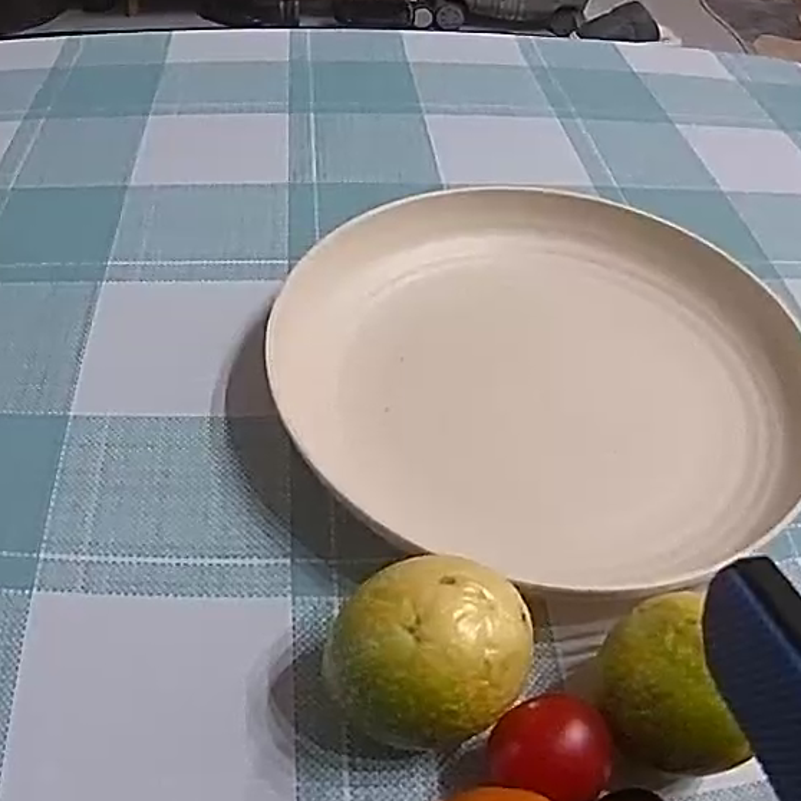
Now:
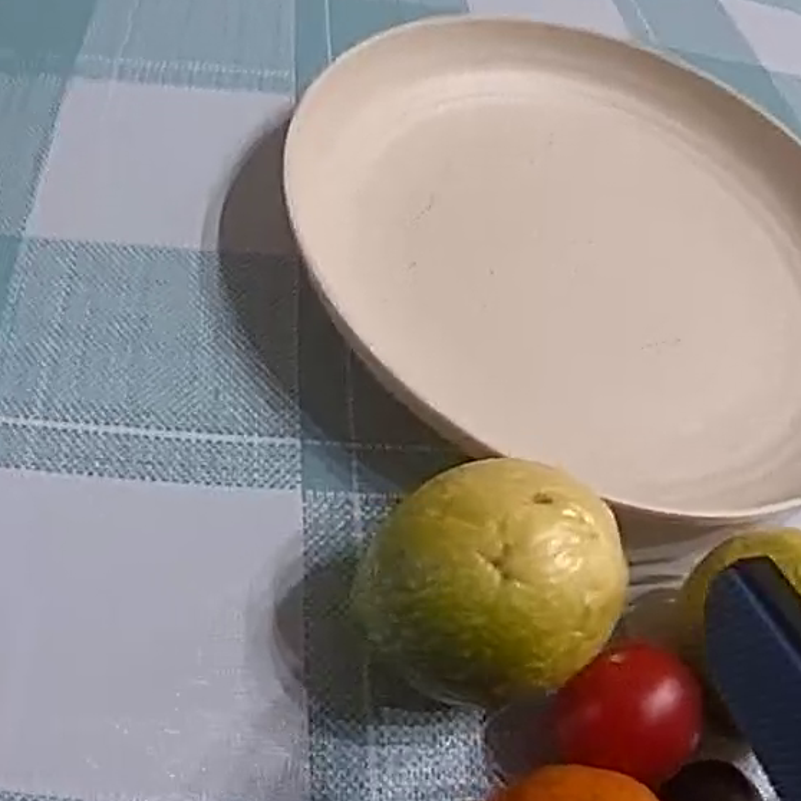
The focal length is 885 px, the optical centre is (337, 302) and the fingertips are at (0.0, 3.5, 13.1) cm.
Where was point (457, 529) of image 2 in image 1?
[381, 608]
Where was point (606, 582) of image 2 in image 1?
[504, 641]
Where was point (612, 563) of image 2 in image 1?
[511, 627]
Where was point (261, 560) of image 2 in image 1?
[259, 651]
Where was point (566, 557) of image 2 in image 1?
[466, 623]
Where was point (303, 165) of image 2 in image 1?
[282, 341]
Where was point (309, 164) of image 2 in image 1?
[287, 340]
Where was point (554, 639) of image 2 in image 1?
[462, 687]
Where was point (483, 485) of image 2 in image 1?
[403, 574]
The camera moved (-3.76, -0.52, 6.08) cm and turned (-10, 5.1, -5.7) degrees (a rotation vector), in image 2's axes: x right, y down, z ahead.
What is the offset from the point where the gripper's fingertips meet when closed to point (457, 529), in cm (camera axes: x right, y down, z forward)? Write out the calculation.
Match in image 1: (381, 608)
Lens distortion: small
Corrected for the turn = (381, 608) rotated by (10, -5.1, 5.7) degrees = (280, 443)
Parallax in x = 280 - 457 = -177 px
Pixels from centre = 280 - 337 = -57 px
Depth = (focal length · move right - pixels from centre · move ahead) / parallax = (885 · (-3.76) - (-57) · 6.08) / (-177) = (-3327.6 - (-346.56)) / (-177) = -2981.04 / (-177) = 16.8 cm
Right of the camera ≈ 2.4 cm
Down from the camera ≈ 4.4 cm
From the fingertips = (right, down, depth) - fingertips = (2.4, 4.4, 16.8) - (0.0, 3.5, 13.1) = (2.4, 0.9, 3.7) cm
Is that point where the fingertips would close? no
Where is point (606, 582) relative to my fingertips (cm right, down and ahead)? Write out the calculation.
Match in image 1: (504, 641)
Lens distortion: noticeable, but triangulation still works here
Corrected for the turn = (504, 641) rotated by (10, -5.1, 5.7) degrees = (392, 481)
Parallax in x = 392 - 606 = -214 px
Pixels from centre = 392 - 337 = 55 px
Depth = (focal length · move right - pixels from centre · move ahead) / parallax = (885 · (-3.76) - 55 · 6.08) / (-214) = (-3327.6 - 334.4) / (-214) = -3662 / (-214) = 17.1 cm
Right of the camera ≈ 5.6 cm
Down from the camera ≈ 5.8 cm
From the fingertips = (right, down, depth) - fingertips = (5.6, 5.8, 17.1) - (0.0, 3.5, 13.1) = (5.6, 2.3, 4.0) cm
Is that point where the fingertips would close? no
